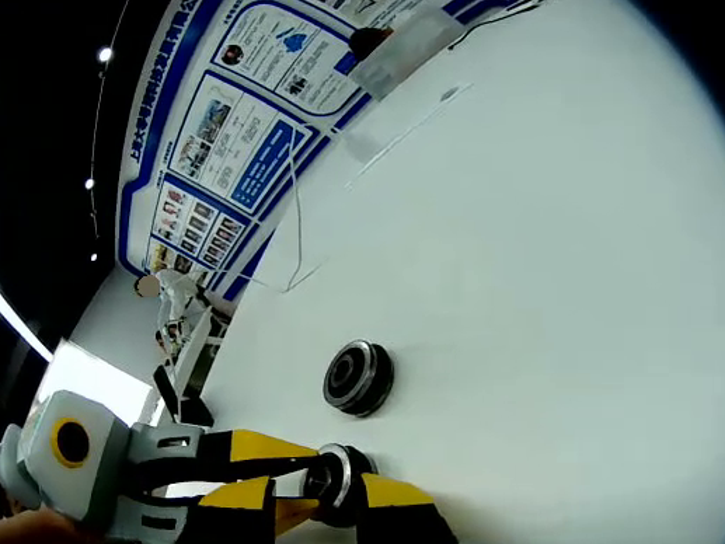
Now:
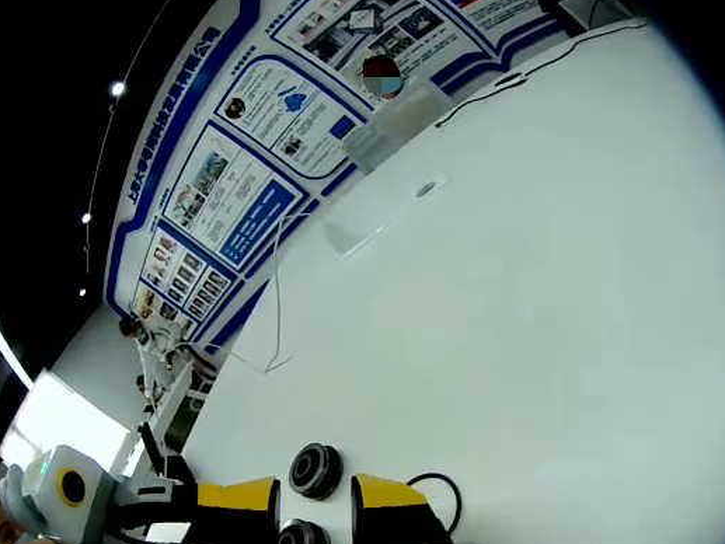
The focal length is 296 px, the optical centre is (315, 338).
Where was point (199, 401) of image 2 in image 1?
[219, 346]
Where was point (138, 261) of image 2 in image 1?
[147, 218]
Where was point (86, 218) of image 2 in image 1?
[89, 183]
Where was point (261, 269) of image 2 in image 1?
[275, 211]
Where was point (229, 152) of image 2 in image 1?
[231, 97]
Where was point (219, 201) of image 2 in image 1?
[225, 147]
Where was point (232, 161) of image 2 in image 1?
[234, 107]
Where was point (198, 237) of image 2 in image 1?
[207, 186]
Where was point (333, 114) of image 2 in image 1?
[336, 51]
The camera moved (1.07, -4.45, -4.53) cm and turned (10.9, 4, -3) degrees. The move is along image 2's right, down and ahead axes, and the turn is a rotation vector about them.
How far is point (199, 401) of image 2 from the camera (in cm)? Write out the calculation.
In image 1: (219, 346)
Lens distortion: too large to triangulate
Depth ~ 203.0 cm
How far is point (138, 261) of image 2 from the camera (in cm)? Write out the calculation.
In image 1: (147, 218)
Lens distortion: too large to triangulate
Depth ~ 304.5 cm
